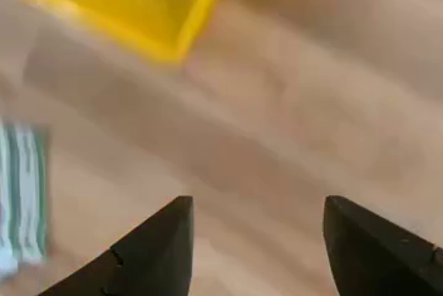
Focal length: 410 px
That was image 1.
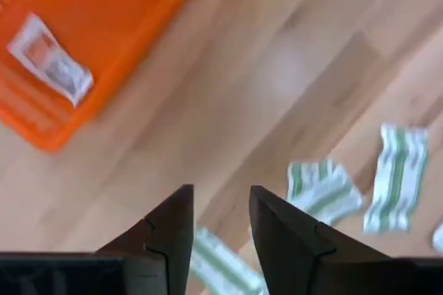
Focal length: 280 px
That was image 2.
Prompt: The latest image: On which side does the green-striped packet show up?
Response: Right

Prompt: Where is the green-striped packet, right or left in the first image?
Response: Left

